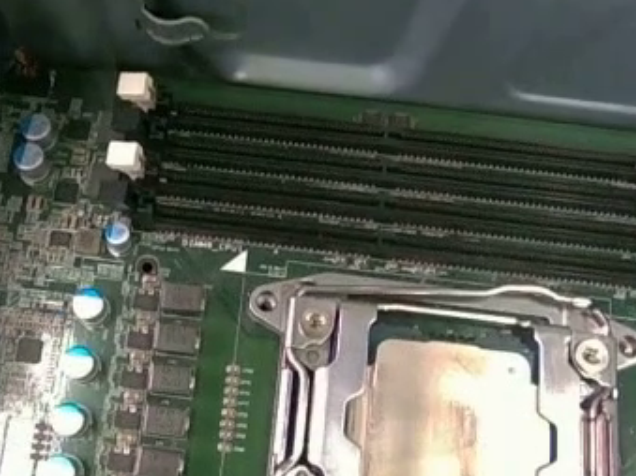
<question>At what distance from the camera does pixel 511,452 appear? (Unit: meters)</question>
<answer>0.182 m</answer>
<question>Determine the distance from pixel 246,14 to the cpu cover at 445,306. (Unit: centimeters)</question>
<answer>9.0 cm</answer>
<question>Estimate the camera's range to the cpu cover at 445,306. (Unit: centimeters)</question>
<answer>19.5 cm</answer>
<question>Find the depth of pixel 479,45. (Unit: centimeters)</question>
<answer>19.4 cm</answer>
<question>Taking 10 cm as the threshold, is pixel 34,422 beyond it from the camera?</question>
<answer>Yep</answer>
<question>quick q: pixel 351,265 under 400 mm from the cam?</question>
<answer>Yep</answer>
